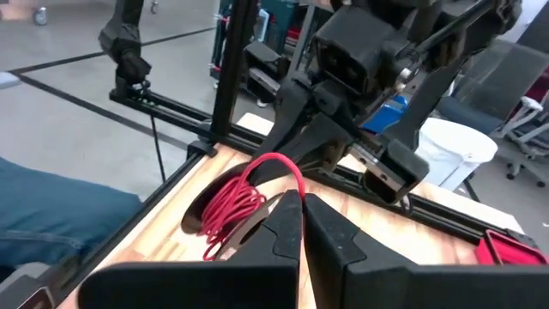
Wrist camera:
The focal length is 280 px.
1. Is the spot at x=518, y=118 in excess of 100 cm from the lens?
yes
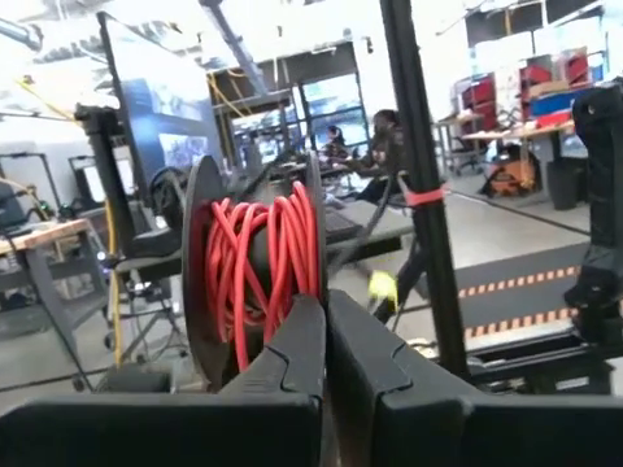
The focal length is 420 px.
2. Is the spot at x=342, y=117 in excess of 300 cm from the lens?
yes
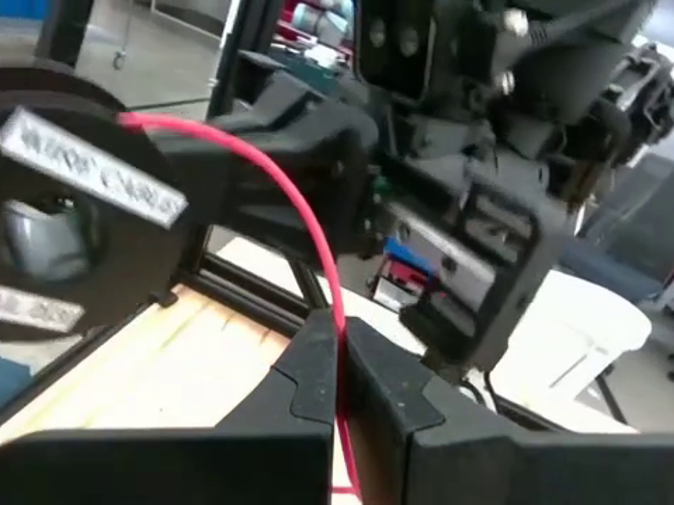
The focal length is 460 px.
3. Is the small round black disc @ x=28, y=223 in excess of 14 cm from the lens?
no
